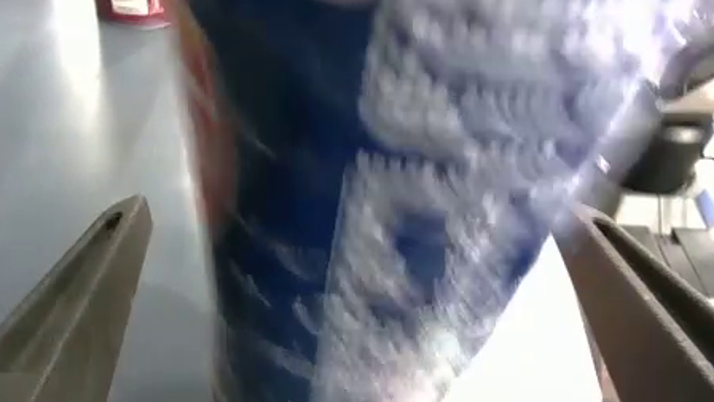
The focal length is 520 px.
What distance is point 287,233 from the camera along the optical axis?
6.6cm

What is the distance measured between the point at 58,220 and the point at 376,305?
0.234 meters

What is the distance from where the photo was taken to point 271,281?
0.237ft

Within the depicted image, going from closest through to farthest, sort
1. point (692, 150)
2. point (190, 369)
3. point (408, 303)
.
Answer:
point (408, 303)
point (190, 369)
point (692, 150)

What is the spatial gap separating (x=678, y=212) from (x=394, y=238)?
0.510 metres

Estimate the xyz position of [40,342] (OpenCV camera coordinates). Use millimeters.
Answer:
(-50, 22, 77)

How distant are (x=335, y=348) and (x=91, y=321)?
1.72 inches

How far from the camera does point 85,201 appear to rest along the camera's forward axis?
26.6 centimetres

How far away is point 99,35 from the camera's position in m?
0.382

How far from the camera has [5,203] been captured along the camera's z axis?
0.255m

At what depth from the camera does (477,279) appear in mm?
78

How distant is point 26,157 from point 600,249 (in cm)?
29.6

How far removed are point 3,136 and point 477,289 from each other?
313mm

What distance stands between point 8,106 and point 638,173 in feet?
1.643

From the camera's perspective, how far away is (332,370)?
0.281 ft

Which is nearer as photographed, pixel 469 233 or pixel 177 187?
pixel 469 233

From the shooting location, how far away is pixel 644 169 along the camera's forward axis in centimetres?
48.3

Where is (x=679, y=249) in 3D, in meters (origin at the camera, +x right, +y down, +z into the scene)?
(0.278, 0.043, 0.468)

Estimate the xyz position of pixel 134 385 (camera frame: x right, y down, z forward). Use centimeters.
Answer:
(-9.0, 7.4, 19.9)

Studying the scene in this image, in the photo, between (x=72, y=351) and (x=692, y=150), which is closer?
(x=72, y=351)

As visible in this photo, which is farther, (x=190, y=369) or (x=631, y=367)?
(x=190, y=369)

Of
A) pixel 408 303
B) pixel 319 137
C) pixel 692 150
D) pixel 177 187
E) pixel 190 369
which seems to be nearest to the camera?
pixel 319 137

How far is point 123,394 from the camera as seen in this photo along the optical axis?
0.640 ft
